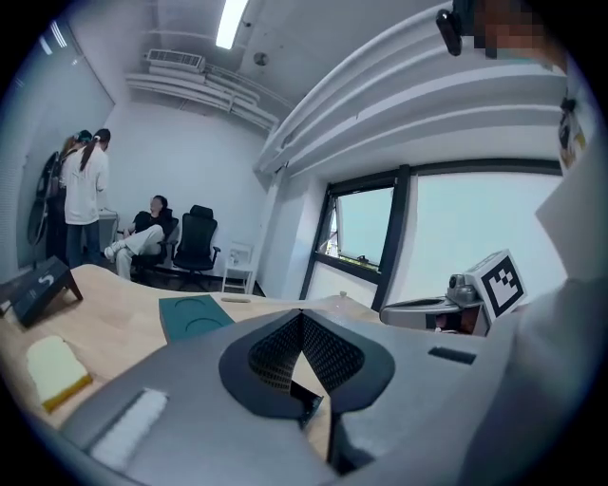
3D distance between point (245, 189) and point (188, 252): 1.35 meters
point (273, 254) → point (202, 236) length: 1.10 meters
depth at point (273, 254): 2.12 meters
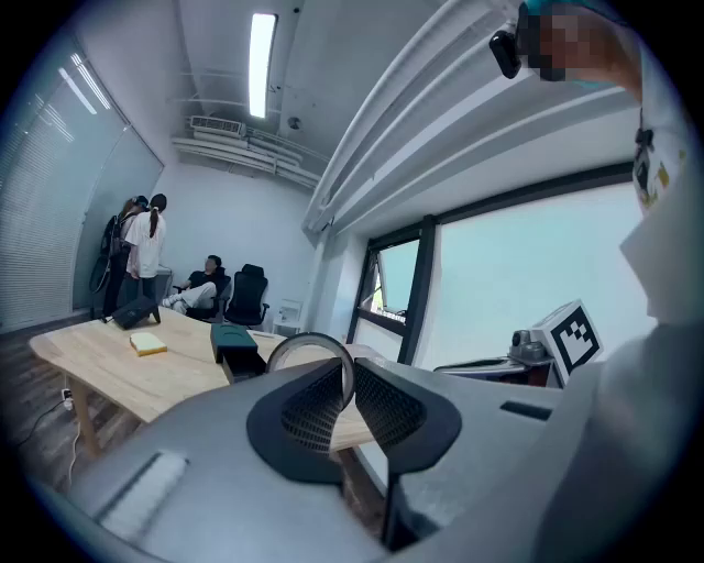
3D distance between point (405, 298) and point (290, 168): 2.56 meters
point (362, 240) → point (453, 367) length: 1.97 meters
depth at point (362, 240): 2.04 meters
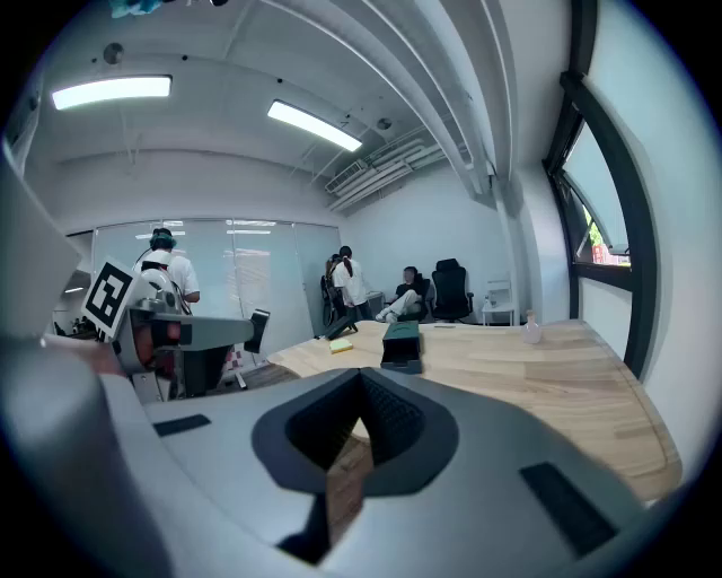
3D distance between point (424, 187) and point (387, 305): 2.19 meters
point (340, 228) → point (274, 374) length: 3.23 meters
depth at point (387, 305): 2.98 meters
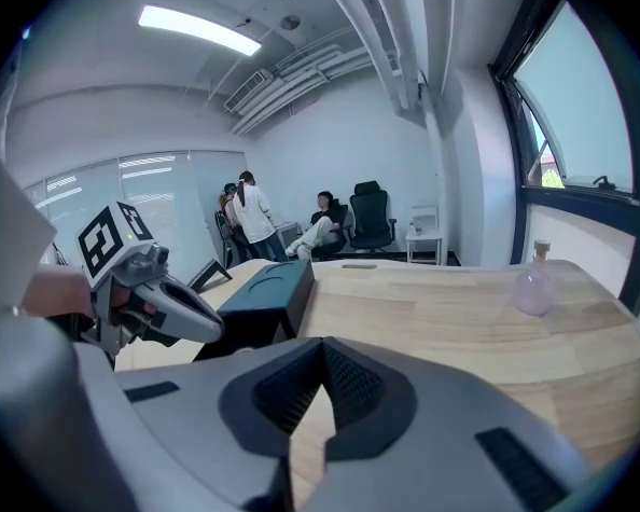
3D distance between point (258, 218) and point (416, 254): 2.22 meters
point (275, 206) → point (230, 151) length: 1.40 meters
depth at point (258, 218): 1.84 meters
